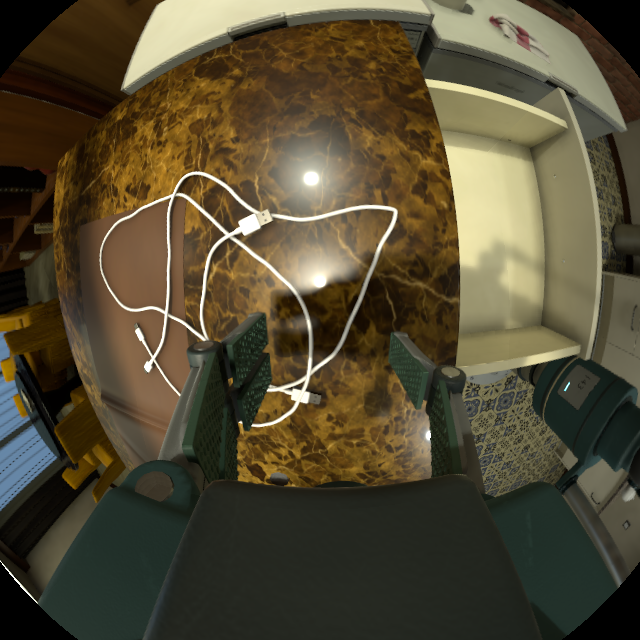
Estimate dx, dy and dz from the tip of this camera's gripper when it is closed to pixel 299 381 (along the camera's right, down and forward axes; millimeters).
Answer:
(-28, 35, 68)

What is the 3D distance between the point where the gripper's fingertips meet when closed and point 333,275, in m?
0.08

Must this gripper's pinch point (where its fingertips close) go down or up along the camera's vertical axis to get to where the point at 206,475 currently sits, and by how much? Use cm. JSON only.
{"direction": "down", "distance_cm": 1.8}

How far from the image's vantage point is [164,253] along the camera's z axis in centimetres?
23.0

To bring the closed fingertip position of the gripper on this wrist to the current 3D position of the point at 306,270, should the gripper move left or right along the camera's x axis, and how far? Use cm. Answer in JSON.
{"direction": "left", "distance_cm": 2.0}

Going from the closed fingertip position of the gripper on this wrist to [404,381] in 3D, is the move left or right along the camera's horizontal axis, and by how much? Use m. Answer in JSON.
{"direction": "right", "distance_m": 0.049}

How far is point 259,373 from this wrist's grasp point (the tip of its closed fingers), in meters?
0.05

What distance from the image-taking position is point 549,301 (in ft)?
1.07

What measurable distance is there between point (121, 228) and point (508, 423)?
6.934 feet

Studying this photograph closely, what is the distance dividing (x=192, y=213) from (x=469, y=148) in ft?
1.49

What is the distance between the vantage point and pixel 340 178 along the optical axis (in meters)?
0.19

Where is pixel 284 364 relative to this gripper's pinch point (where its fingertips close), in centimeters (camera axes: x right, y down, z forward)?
(-4.4, 1.8, 7.4)

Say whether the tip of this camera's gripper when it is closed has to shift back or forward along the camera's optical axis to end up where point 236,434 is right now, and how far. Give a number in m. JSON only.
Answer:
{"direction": "back", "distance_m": 0.043}

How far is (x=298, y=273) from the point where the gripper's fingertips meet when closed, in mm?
90

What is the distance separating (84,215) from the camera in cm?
22.9

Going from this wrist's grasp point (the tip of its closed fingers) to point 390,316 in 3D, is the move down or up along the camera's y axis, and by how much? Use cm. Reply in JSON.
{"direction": "up", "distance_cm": 3.1}

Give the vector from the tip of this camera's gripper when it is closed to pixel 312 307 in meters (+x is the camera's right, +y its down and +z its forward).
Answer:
(-0.014, -0.040, 0.055)

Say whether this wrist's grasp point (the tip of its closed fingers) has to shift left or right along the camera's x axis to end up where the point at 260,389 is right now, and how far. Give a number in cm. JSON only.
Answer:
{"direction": "left", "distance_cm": 5.0}

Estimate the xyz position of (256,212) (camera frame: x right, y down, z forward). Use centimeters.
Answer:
(-6.0, -10.1, 20.7)

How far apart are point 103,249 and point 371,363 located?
391mm
